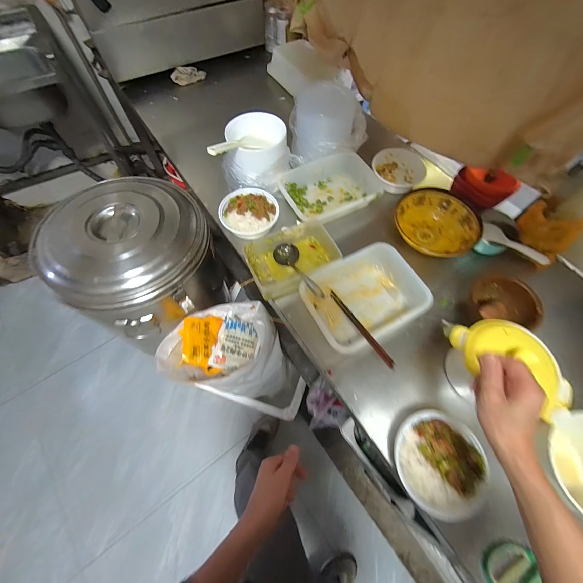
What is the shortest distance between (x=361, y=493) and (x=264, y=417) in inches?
20.73

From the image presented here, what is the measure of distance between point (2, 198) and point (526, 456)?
8.195 ft

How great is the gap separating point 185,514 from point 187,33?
1987 millimetres

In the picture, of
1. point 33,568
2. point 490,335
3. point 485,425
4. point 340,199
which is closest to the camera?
point 485,425

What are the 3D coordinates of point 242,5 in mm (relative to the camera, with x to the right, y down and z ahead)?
(-203, -1185, 1099)

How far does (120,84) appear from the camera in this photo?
1090 mm

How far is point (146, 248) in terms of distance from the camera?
0.632 meters

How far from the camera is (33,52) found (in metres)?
1.176

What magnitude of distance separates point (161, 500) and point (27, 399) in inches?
33.48

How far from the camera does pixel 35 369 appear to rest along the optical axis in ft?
4.493

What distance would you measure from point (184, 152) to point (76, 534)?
5.672ft

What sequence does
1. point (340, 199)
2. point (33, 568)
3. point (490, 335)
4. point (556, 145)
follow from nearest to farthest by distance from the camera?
point (490, 335) → point (556, 145) → point (340, 199) → point (33, 568)

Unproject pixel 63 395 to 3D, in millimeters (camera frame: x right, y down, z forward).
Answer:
(-1131, 516, 1316)

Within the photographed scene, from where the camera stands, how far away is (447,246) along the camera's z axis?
74.5 centimetres

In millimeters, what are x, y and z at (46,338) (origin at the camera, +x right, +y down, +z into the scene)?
(-1310, 253, 1418)

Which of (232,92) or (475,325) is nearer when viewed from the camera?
(475,325)

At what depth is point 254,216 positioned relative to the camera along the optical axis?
0.755 meters

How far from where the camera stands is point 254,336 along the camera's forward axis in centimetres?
83.1

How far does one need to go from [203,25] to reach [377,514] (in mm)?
2161

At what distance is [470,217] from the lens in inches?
29.02

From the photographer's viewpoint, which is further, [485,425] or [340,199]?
[340,199]

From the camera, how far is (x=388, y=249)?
0.705 meters

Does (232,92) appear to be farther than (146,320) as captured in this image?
Yes
